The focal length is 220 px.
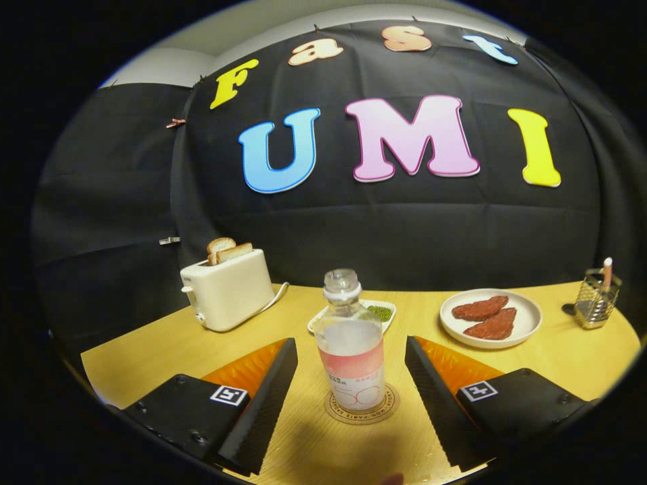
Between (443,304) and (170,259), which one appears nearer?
(443,304)

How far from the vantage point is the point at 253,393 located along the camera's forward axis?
74mm

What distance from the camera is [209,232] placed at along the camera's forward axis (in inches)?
34.21

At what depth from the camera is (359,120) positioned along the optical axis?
1.708 ft

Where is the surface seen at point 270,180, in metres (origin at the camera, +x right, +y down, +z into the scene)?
(-0.175, -0.229, 0.675)

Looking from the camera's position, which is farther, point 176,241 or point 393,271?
point 176,241

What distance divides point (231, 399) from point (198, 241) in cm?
100.4

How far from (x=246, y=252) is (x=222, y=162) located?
51.3 centimetres

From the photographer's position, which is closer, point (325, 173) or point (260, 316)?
point (260, 316)

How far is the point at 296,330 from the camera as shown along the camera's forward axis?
0.387m

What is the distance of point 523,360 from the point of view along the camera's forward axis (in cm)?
15.9

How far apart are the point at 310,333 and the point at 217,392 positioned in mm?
321

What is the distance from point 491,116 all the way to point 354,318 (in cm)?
65.7

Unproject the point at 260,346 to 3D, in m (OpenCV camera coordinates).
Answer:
(-0.120, 0.211, 0.347)

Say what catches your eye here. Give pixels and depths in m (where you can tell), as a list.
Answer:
- white plate (490, 318): 0.279 m
- round cork coaster (363, 417)
- clear plastic bottle (350, 343)
- wire holder (596, 299)
- small white dish (380, 311)
- white toaster (227, 289): 0.434 m

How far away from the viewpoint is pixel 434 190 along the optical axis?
18.87 inches

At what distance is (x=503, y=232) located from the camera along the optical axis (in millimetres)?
418

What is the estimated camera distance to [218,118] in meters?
0.755
